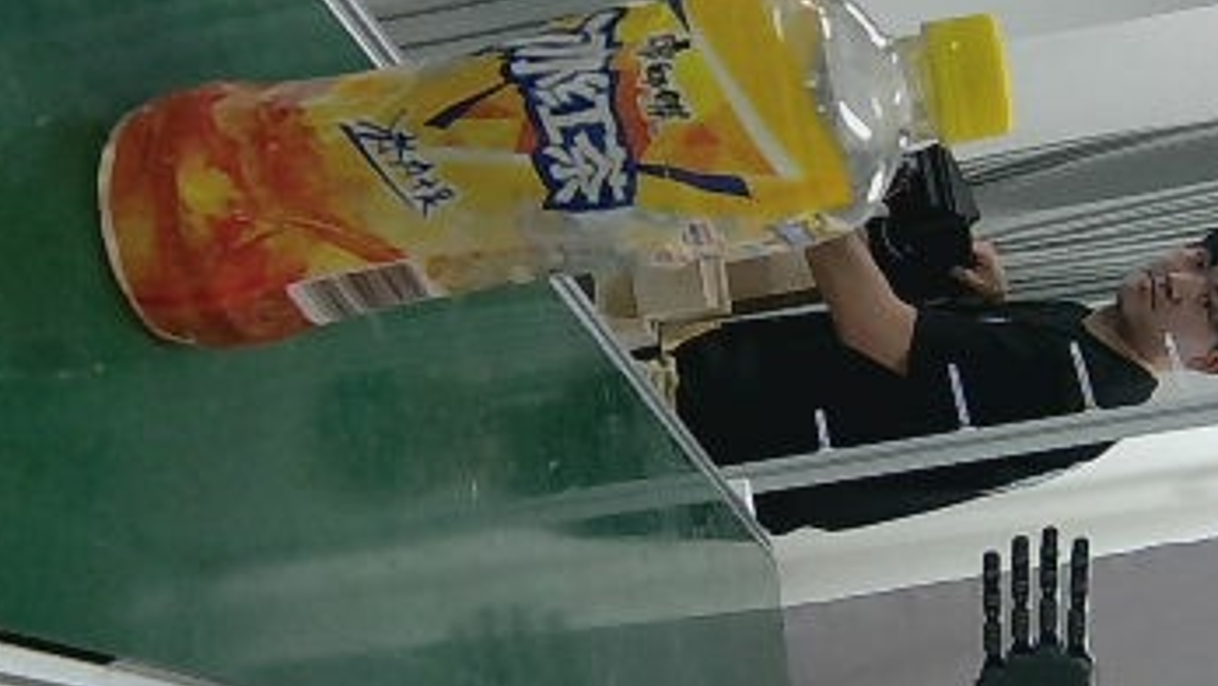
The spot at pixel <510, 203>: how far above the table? approximately 10.2 centimetres
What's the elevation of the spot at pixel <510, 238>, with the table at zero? approximately 10.0 centimetres
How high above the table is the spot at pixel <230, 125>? approximately 3.6 centimetres
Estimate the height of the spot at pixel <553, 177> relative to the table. approximately 11.4 centimetres
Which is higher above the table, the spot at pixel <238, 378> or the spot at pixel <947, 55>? the spot at pixel <947, 55>
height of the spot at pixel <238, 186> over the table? approximately 3.8 centimetres
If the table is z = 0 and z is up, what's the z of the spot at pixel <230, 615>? approximately 0.0 centimetres
